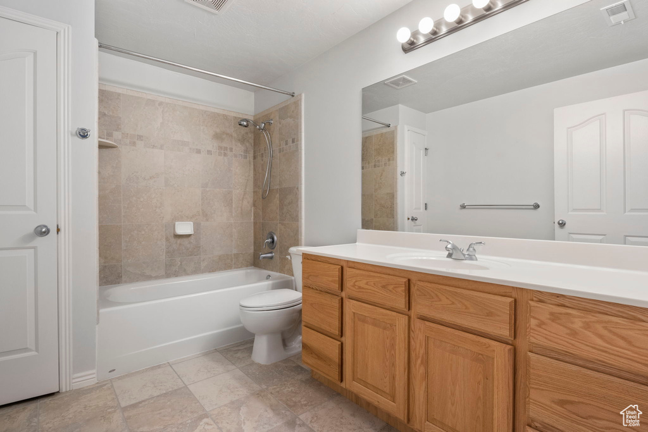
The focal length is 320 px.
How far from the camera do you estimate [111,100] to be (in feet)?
8.68

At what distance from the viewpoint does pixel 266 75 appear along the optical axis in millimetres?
3049

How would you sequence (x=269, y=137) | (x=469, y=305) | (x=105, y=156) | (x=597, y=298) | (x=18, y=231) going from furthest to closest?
(x=269, y=137)
(x=105, y=156)
(x=18, y=231)
(x=469, y=305)
(x=597, y=298)

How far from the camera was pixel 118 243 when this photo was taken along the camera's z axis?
2.68 m

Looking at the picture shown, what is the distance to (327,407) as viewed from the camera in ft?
5.57

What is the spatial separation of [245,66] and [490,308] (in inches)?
107

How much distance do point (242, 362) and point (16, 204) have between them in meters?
1.59

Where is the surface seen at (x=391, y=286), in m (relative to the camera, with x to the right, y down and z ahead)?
(0.29, 0.31, 1.40)

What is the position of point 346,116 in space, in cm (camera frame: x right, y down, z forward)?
(17, -74, 237)

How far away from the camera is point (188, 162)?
304 cm

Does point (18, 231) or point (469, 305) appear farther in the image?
point (18, 231)

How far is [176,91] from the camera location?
2.96 meters

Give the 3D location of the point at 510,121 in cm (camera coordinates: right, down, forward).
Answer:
(90, -46, 155)

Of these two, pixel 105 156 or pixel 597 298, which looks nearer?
pixel 597 298

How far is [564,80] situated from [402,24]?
3.30ft

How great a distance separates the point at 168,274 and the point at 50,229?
1245mm

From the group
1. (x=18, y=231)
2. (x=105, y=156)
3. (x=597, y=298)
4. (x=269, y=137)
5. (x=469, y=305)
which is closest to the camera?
(x=597, y=298)

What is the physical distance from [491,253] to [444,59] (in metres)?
1.08

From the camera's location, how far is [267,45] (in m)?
2.47

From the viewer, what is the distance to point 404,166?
77.7 inches

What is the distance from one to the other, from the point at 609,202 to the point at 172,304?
2486mm

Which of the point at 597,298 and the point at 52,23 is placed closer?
the point at 597,298

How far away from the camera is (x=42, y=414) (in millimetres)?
1612
